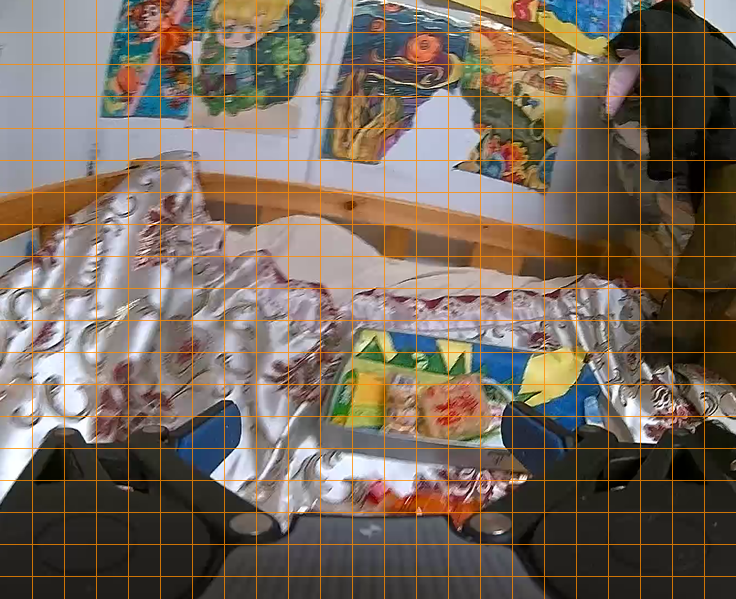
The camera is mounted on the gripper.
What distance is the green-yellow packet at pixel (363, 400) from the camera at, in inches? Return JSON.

{"value_in": 19.3}

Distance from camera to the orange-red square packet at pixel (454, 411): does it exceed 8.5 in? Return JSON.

{"value": true}

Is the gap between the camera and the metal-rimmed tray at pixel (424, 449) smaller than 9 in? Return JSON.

{"value": false}

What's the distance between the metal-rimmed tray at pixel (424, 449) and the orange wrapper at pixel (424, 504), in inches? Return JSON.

{"value_in": 3.4}

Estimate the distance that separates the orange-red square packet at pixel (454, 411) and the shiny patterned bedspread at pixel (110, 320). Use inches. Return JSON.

{"value_in": 15.6}

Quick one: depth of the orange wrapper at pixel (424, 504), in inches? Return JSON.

{"value_in": 11.7}

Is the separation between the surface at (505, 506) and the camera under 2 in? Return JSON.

{"value": false}

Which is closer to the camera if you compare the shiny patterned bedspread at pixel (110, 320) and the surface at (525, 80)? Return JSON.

{"value": "shiny patterned bedspread at pixel (110, 320)"}

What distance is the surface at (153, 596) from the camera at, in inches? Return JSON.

{"value_in": 1.5}

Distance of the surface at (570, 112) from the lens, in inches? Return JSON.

{"value_in": 31.5}

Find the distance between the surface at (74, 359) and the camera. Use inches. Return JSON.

{"value_in": 12.4}

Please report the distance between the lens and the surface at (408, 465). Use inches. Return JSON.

{"value_in": 15.2}

